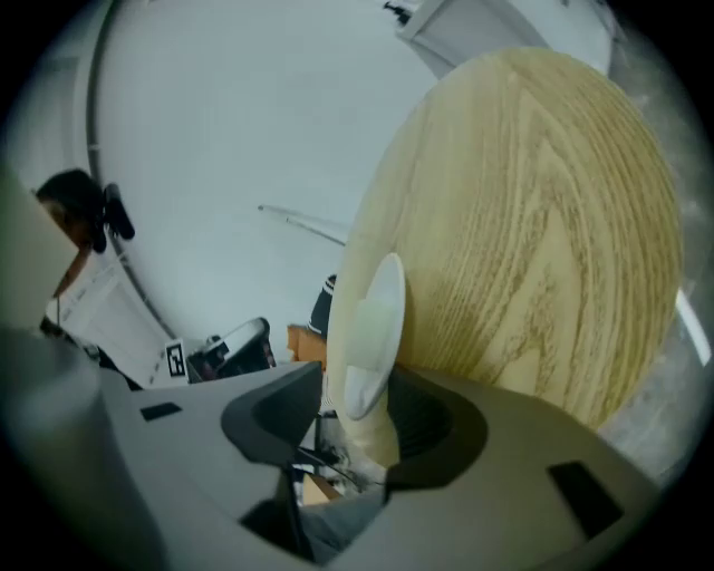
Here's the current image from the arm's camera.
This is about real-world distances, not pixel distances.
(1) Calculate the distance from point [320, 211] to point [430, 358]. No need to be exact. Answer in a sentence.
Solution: Going straight from point [320, 211] to point [430, 358] covers 0.87 metres.
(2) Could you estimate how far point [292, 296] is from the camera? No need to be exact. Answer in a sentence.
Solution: From the look of it, point [292, 296] is 1.25 metres from the camera.
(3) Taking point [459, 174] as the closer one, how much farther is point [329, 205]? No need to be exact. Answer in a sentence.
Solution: Point [329, 205] is farther from the camera than point [459, 174] by 0.70 metres.
